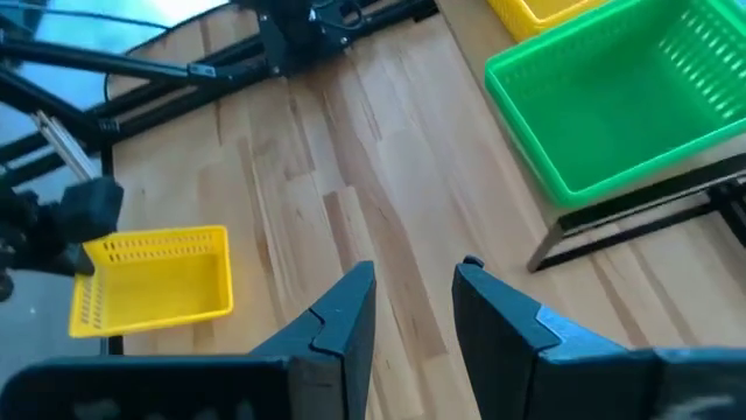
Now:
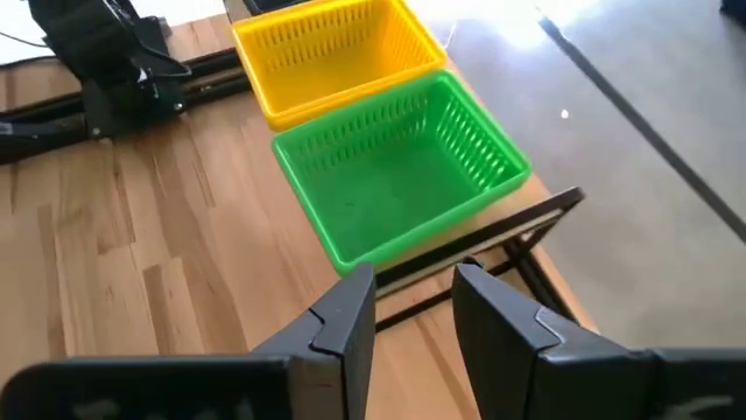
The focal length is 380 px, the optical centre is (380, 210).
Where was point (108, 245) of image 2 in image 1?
[294, 173]
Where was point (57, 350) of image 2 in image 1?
[265, 259]
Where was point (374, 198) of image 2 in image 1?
[578, 127]
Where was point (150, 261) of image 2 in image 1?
[329, 188]
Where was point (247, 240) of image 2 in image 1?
[414, 172]
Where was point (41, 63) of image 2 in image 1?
[225, 10]
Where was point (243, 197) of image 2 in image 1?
[407, 129]
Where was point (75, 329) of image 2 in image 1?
[275, 242]
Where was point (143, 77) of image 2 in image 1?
[312, 12]
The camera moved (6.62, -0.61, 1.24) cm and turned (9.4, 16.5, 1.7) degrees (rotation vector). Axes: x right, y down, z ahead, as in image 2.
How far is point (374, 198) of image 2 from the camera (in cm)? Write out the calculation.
Same point in image 1: (578, 127)
Lens distortion: small
Corrected for the turn = (578, 127) rotated by (-9.4, -16.5, -1.7) degrees = (450, 192)
Shift in x = 450 - 374 = 76 px
Pixels from centre = 450 - 380 = 70 px
Depth = (focal length * move right - pixels from centre * move ahead) / shift = (380 * 6.62 - 70 * 1.24) / 76 = (2515.6 - 86.8) / 76 = 2428.8 / 76 = 32.0 cm
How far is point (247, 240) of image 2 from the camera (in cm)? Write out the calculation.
Same point in image 1: (414, 172)
Lens distortion: small
Corrected for the turn = (414, 172) rotated by (-9.4, -16.5, -1.7) degrees = (303, 235)
Shift in x = 303 - 247 = 56 px
Pixels from centre = 303 - 380 = -77 px
Depth = (focal length * move right - pixels from centre * move ahead) / shift = (380 * 6.62 - (-77) * 1.24) / 56 = (2515.6 - (-95.48)) / 56 = 2611.08 / 56 = 46.6 cm
